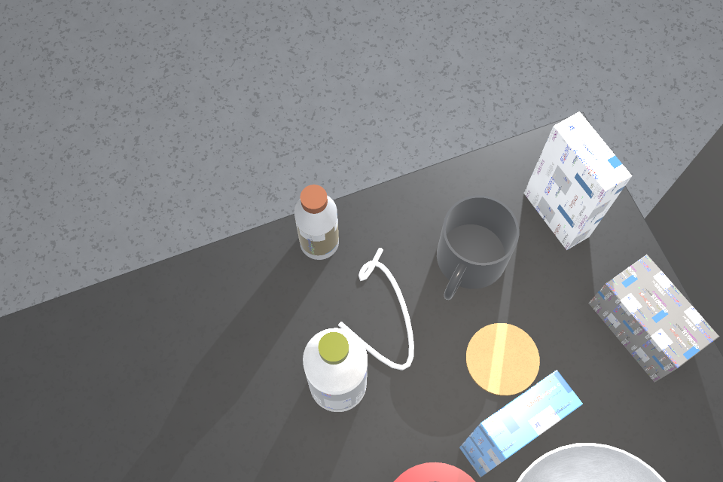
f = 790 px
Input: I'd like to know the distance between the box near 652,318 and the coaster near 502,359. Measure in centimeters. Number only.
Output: 17.6
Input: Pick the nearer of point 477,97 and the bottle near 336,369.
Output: bottle near 336,369
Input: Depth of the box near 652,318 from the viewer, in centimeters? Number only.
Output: 89.1
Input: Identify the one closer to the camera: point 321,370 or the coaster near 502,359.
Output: point 321,370
